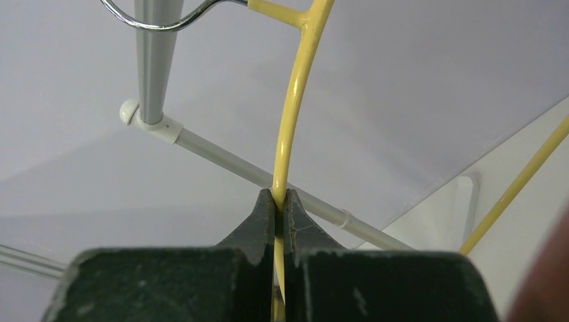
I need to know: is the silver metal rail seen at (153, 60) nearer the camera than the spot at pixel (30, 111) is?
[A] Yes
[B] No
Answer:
A
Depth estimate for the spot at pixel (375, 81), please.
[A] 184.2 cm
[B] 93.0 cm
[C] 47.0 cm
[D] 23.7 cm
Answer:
C
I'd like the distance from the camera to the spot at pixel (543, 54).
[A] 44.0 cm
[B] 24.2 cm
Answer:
A
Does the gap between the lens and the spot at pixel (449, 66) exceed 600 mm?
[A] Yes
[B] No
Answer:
B
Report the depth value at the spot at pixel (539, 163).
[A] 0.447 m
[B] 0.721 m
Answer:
A
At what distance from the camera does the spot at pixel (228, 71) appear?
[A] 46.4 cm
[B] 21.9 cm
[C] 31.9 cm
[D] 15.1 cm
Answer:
A
